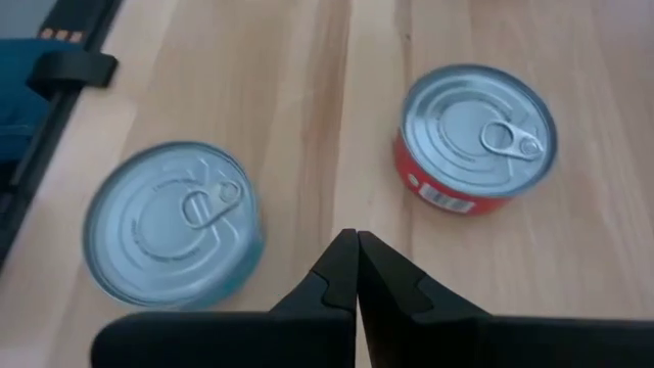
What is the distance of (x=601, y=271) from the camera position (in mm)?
183

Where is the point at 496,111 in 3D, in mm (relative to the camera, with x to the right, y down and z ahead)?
(96, -42, 188)

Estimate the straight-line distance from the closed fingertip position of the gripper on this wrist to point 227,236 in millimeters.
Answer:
79

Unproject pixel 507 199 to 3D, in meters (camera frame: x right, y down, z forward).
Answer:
(0.093, 0.007, 0.173)

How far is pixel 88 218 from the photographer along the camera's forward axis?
16.1 centimetres

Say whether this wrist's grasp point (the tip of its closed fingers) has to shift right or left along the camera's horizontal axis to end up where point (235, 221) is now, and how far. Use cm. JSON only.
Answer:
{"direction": "left", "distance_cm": 5.7}

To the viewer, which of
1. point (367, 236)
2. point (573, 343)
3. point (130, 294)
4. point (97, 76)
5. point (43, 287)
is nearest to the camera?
point (573, 343)

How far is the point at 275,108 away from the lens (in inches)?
8.85

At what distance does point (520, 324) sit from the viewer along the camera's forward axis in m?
0.035

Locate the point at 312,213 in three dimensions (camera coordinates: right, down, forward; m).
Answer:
(-0.010, 0.016, 0.197)

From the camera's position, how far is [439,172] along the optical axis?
0.568 feet

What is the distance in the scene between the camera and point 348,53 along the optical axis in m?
0.243

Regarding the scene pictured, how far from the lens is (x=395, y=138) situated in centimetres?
20.0

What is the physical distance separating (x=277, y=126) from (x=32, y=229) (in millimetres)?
158

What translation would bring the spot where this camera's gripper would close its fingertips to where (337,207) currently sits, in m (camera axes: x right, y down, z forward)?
(-0.005, -0.006, 0.089)

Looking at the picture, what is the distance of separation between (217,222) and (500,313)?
0.156 m

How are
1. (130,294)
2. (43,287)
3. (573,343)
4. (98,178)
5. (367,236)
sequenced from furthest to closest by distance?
(98,178) → (43,287) → (130,294) → (367,236) → (573,343)

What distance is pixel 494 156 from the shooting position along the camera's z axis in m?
0.177

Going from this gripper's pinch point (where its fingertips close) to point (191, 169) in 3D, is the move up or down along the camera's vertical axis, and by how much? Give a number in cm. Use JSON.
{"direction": "up", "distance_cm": 2.7}

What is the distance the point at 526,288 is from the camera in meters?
0.180

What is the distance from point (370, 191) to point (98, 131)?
185 millimetres

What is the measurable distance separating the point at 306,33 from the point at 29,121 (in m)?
0.207

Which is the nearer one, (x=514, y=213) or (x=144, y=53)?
(x=514, y=213)

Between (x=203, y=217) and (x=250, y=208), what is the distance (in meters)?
0.024

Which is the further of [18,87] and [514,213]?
[18,87]

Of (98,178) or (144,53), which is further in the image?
(144,53)

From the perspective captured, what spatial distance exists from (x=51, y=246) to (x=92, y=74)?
0.390 ft
